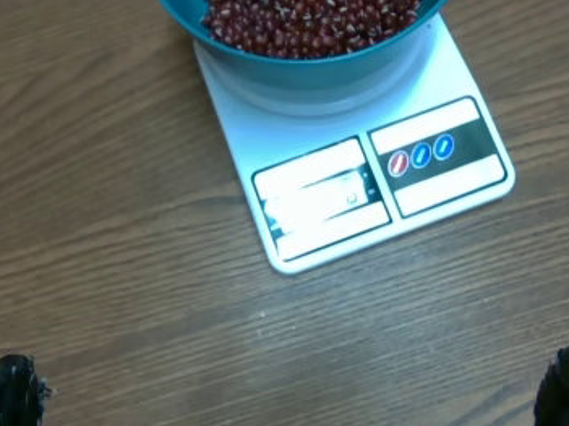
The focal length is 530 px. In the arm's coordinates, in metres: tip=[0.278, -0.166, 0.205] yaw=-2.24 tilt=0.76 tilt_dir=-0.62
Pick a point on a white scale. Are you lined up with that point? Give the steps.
White scale: at (357, 172)
Where the gripper would land if lowered straight down: (311, 373)
Error right in the image: about 0.026 m
Error up in the image: about 0.112 m
Image right, in the arm's axes = (cos(yaw), sin(yaw)) = (cos(-2.24), sin(-2.24)) = (-0.620, -0.784)
Image up, in the arm's axes = (-sin(yaw), cos(yaw)) = (0.784, -0.620)
Move = error right * image right + error up * image up = 0.026 * (-0.620, -0.784) + 0.112 * (0.784, -0.620) = (0.072, -0.090) m
Goal = tip + move = (0.278, -0.166) + (0.072, -0.090) = (0.350, -0.256) m
Length of the move = sqrt(0.072^2 + (-0.090)^2) = 0.115 m
Lined up (within 0.02 m)? 0.115 >= 0.02, so no
